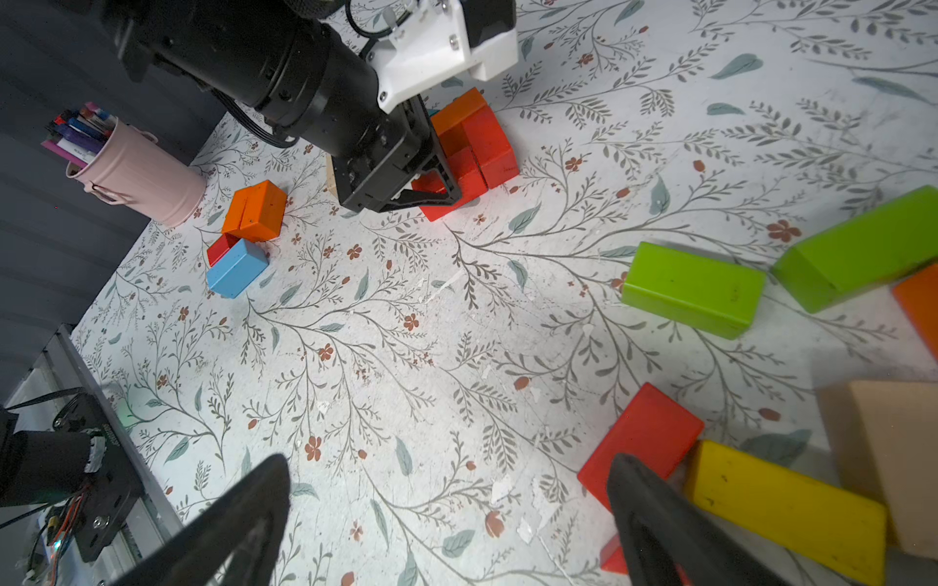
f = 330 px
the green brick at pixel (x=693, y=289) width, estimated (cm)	3.7
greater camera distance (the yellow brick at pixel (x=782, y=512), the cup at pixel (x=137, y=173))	cup
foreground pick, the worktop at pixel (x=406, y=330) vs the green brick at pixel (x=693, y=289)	green brick
